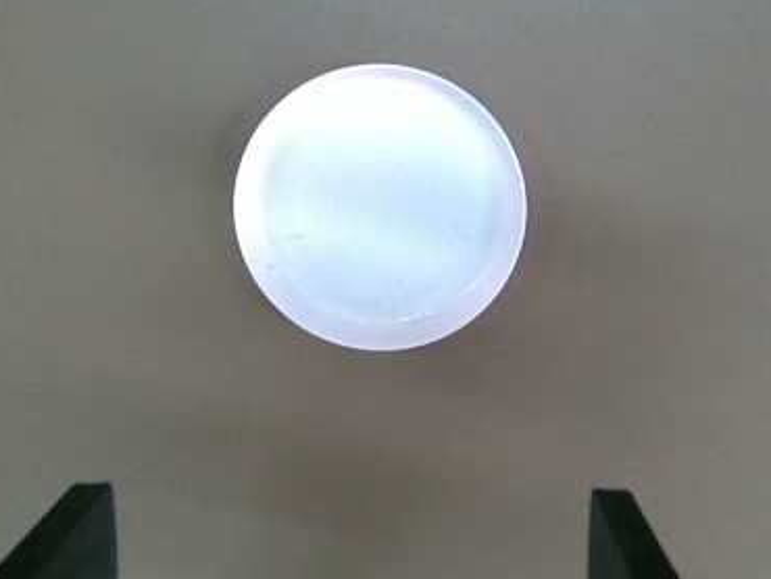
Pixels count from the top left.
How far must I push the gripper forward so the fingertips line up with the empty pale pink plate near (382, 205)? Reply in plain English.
Around 36.6 cm forward.

